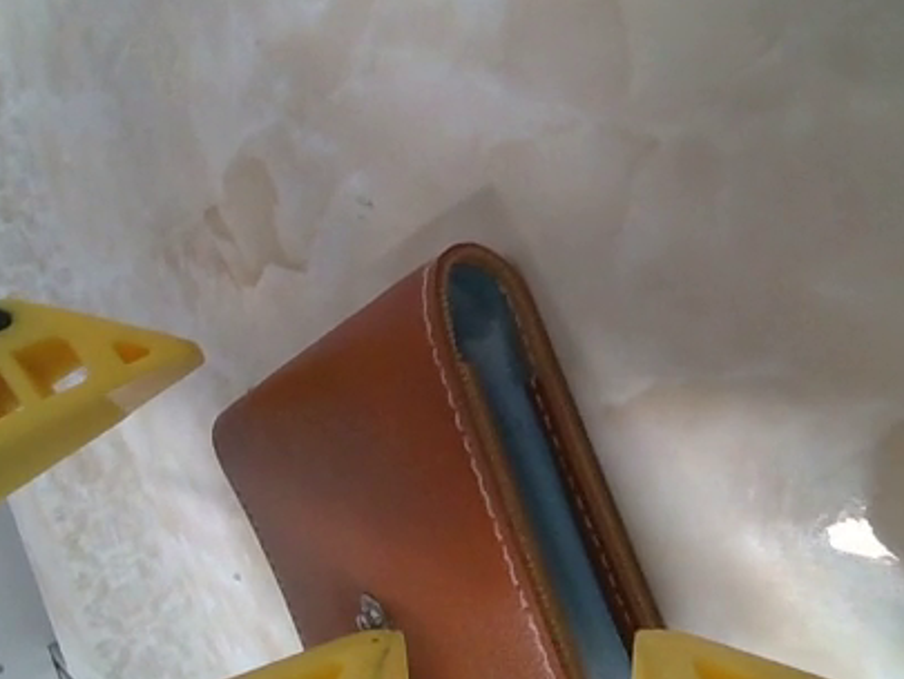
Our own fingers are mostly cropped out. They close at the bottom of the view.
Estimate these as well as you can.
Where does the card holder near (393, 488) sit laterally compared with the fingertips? Left by 0.019m
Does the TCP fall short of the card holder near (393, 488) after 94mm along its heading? No
